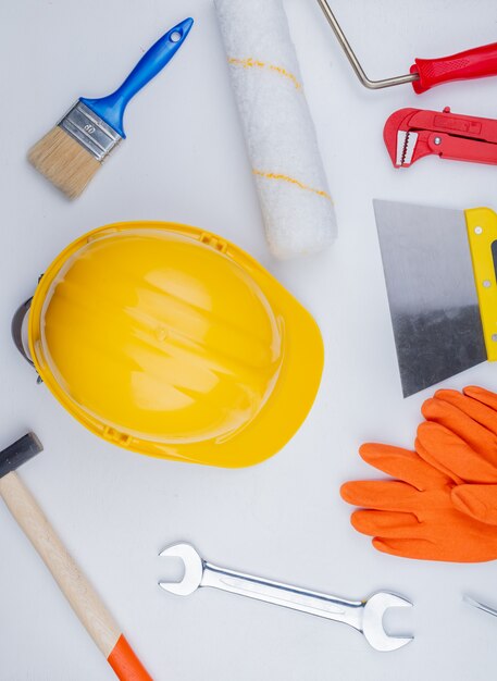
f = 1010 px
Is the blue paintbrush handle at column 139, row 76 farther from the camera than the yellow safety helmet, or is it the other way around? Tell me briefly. Looks like the blue paintbrush handle.
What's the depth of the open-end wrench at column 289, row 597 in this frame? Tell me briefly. 40.2 in or so.
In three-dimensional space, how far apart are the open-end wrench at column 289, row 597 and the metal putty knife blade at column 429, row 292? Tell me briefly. 13.4 in or so.
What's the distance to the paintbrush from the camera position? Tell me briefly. The camera is 39.1 in from the paintbrush.
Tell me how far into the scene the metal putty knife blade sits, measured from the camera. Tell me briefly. 40.0 in from the camera.
